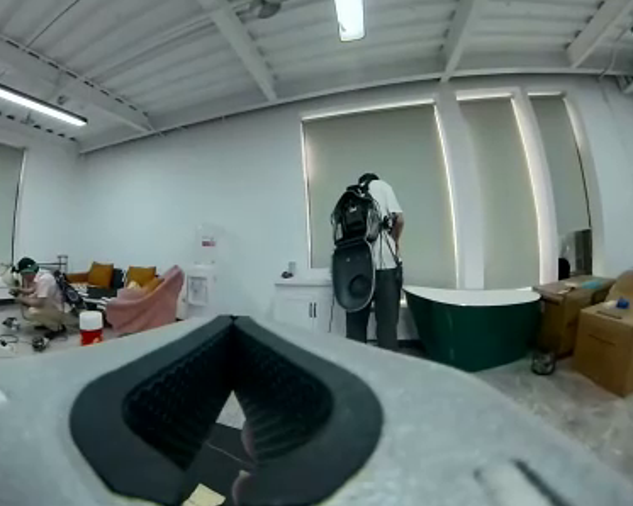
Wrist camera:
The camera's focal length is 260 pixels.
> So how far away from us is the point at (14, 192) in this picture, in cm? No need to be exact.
207
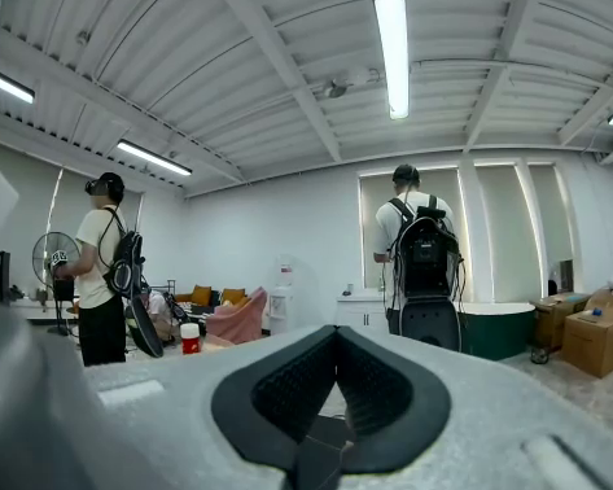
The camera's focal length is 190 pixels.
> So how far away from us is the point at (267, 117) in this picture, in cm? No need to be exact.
215
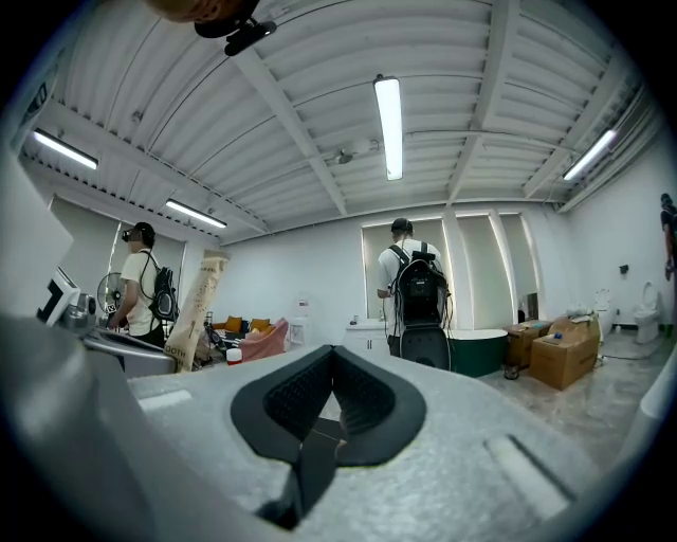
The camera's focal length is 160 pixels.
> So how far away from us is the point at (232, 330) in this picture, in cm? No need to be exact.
317
